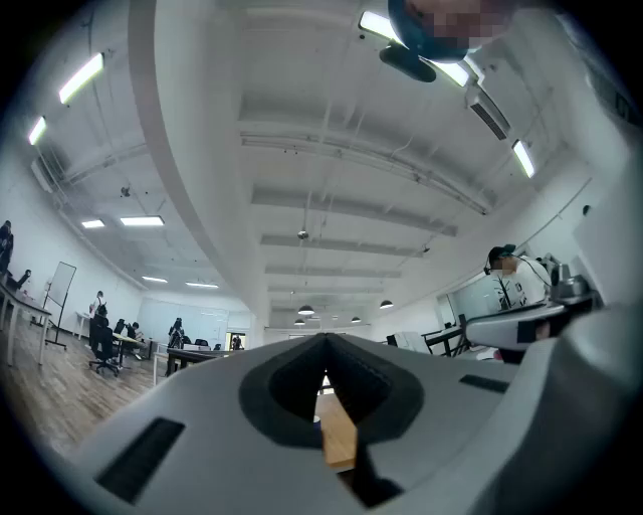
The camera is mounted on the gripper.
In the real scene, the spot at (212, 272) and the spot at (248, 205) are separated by 3.97 m, point to point.
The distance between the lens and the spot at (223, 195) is 1.57 m.
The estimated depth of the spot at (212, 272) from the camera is 5.06 m.
